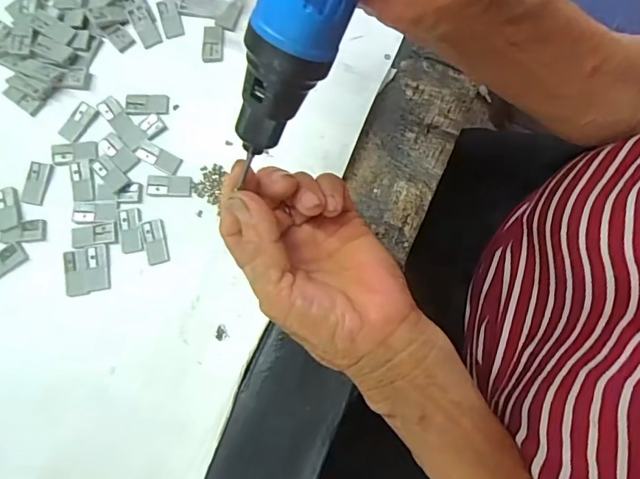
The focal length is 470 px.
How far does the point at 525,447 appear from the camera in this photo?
0.23 m

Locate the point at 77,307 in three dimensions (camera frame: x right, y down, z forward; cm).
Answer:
(-14.9, 4.2, 28.7)

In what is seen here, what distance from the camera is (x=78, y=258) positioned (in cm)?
29.1

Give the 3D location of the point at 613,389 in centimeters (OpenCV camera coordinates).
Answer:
(12.7, 6.5, 20.4)

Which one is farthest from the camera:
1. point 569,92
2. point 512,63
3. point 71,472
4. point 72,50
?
point 72,50

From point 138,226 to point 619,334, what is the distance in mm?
269

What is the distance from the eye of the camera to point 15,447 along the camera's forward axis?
0.886 ft

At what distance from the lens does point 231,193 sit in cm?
21.6

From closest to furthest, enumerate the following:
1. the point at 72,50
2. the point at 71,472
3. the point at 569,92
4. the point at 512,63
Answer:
the point at 512,63, the point at 569,92, the point at 71,472, the point at 72,50

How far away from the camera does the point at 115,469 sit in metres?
0.26

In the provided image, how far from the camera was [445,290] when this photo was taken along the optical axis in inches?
30.22

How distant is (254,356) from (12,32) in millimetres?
278

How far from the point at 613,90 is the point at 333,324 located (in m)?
0.19

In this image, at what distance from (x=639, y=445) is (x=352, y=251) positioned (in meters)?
0.14

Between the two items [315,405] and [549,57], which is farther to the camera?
[315,405]

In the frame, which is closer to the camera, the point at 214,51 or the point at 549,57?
the point at 549,57

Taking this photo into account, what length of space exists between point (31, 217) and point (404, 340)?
0.24 meters

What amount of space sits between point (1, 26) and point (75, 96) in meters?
0.08

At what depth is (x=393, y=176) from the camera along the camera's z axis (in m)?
0.30

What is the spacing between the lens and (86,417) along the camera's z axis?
274mm

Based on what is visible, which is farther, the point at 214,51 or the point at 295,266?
the point at 214,51

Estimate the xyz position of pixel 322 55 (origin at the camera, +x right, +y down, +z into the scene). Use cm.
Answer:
(0.1, -6.4, 16.2)

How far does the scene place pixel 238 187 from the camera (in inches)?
8.53
